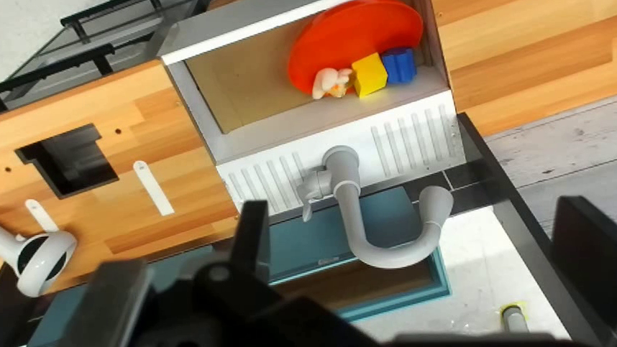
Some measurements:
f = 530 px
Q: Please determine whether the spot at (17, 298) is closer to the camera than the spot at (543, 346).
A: No
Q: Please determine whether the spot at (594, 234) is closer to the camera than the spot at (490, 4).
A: Yes
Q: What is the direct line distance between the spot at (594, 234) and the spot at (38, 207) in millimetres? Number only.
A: 771
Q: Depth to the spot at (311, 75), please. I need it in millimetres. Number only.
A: 732
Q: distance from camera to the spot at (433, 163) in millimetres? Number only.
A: 737
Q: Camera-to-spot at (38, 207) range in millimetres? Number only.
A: 758
